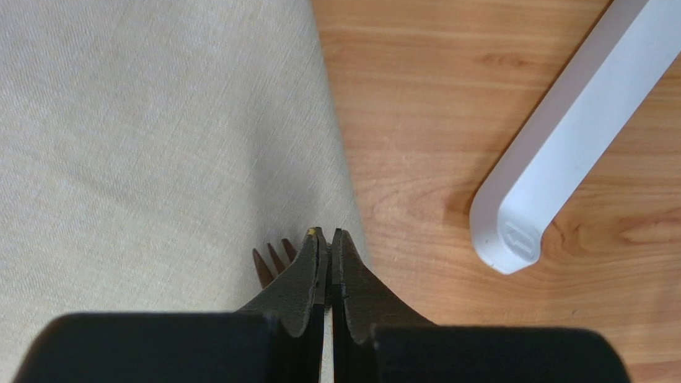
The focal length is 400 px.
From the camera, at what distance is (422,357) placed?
32mm

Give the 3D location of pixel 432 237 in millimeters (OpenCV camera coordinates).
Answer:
(45, 22, 199)

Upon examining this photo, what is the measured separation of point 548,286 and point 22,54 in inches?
10.38

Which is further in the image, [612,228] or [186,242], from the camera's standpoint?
[612,228]

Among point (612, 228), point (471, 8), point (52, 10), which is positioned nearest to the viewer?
point (52, 10)

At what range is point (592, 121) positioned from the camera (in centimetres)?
17.3

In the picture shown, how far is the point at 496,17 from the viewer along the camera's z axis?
175 mm

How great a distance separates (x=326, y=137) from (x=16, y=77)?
0.121 metres

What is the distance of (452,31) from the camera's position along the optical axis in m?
0.173

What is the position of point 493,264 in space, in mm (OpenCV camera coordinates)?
(67, 32, 179)

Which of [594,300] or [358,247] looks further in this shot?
[594,300]

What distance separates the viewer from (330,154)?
0.176 meters

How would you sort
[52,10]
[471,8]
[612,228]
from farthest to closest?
[612,228] > [471,8] > [52,10]

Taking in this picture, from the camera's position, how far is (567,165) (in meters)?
0.177

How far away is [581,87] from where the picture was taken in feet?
0.558

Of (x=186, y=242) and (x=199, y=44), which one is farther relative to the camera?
(x=186, y=242)

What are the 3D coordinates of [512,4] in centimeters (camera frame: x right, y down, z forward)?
(7.5, -8.1, 17.4)

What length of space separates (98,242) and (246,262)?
6.4cm

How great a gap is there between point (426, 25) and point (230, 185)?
108 millimetres

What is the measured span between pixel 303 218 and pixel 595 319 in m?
0.180

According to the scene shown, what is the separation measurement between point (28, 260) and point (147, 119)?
0.266 feet

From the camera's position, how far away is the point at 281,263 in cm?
18.6

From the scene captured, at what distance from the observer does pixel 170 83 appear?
6.22 inches
